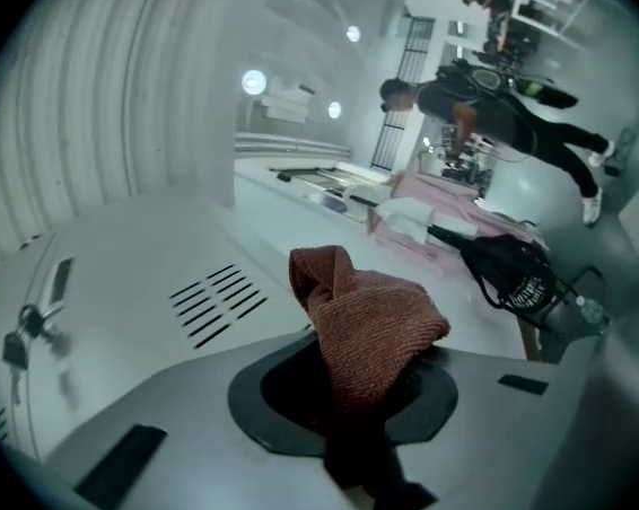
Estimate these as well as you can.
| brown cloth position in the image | [366, 324] |
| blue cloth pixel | no blue cloth in view |
